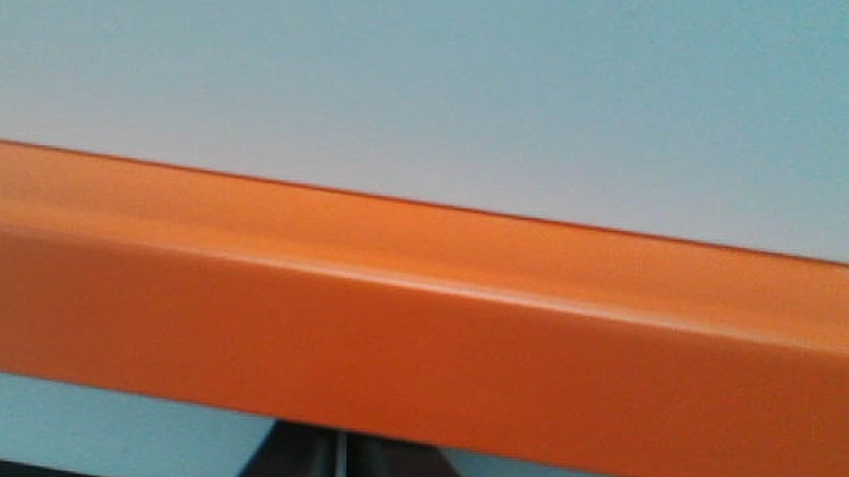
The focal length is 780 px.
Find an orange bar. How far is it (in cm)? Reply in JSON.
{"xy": [313, 297], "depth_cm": 9.2}
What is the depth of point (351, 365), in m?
0.094
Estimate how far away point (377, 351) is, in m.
0.093
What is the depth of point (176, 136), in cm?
10.5
